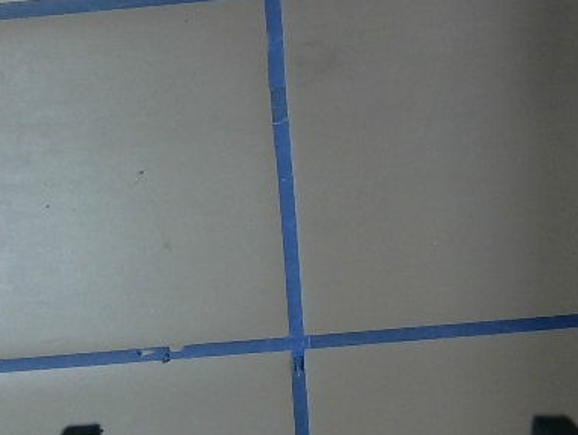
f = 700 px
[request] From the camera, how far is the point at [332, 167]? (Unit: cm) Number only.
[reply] 46.2
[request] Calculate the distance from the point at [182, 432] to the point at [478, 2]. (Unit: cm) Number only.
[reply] 35.6
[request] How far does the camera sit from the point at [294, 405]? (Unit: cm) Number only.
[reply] 51.0
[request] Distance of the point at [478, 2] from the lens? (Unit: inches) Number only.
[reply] 17.2
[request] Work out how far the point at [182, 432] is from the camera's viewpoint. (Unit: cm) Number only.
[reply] 51.3
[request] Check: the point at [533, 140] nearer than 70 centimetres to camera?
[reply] yep
